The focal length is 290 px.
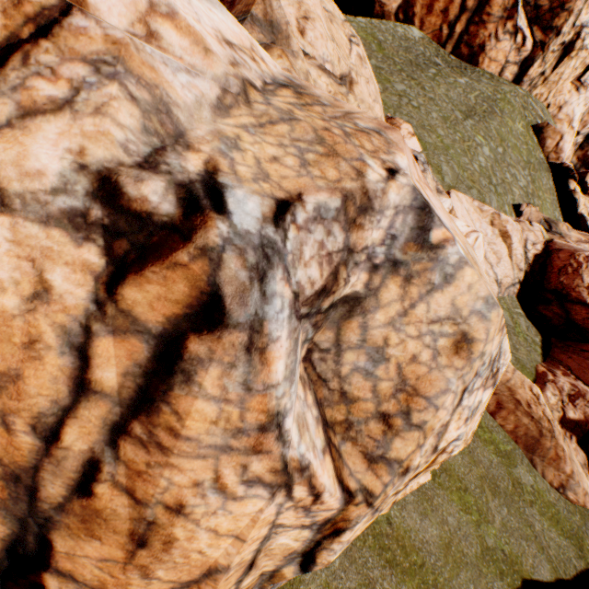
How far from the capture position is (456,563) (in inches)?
331

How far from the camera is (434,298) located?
4.79 metres

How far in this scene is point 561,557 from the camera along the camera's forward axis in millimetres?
9805

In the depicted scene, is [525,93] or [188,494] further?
[525,93]

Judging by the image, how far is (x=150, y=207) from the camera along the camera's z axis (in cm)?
300

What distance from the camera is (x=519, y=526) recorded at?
32.5 feet

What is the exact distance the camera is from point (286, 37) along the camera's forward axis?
1130 cm

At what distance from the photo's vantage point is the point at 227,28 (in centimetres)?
448

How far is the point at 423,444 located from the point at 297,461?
2.33 meters

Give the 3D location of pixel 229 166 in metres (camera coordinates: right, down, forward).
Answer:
(-0.78, -1.55, 3.54)

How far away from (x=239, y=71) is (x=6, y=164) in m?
3.20

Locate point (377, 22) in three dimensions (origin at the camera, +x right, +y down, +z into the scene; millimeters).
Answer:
(7972, -26029, 28188)

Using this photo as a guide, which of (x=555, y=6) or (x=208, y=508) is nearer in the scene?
(x=208, y=508)

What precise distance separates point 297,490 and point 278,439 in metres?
1.05

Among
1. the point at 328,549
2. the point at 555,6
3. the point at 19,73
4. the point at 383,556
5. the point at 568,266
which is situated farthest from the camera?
the point at 555,6

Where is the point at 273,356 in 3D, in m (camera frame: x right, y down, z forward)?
(-0.24, 0.72, 3.42)

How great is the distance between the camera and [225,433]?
348cm

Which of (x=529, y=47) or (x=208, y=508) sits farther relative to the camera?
(x=529, y=47)

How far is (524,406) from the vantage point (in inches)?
481

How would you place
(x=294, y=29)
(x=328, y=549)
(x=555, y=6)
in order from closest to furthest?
(x=328, y=549)
(x=294, y=29)
(x=555, y=6)

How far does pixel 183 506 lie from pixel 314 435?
1.95m

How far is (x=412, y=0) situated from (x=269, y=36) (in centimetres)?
3111

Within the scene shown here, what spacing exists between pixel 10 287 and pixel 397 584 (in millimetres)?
10375
